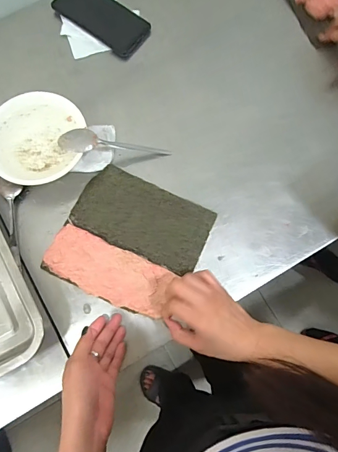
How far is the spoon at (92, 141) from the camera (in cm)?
52.0
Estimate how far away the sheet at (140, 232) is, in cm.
49.4
